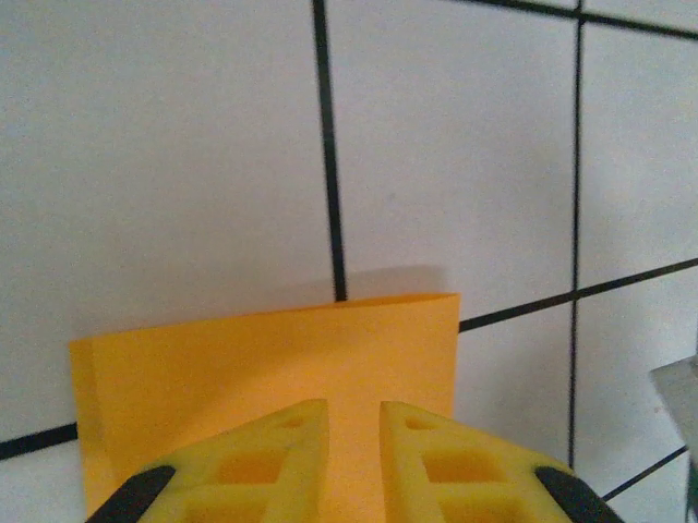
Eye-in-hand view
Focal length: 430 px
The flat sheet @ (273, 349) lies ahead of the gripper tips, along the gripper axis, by 0.019 meters.
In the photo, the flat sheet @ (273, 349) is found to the left of the gripper.
